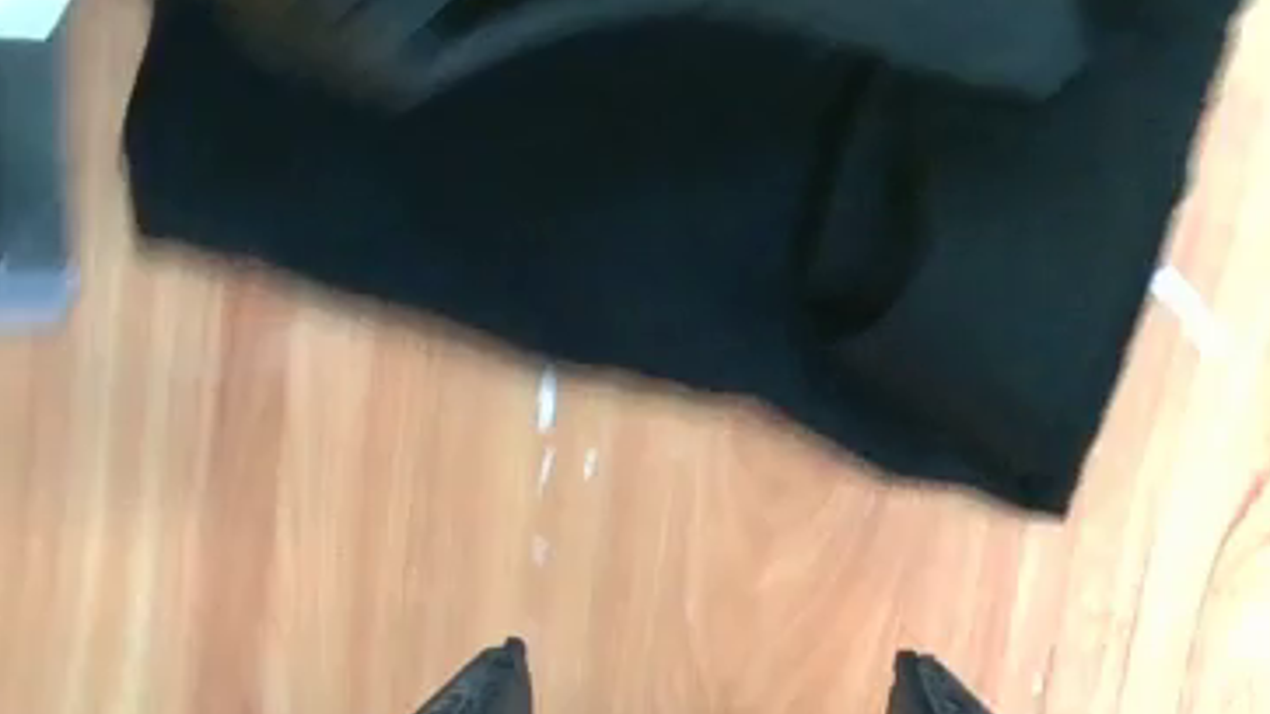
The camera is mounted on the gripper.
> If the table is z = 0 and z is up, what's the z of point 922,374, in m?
0.016 meters.
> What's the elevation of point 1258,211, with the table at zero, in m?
0.000 meters.
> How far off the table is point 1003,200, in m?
0.018 meters.
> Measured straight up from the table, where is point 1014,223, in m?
0.018 meters.
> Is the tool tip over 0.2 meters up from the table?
No.
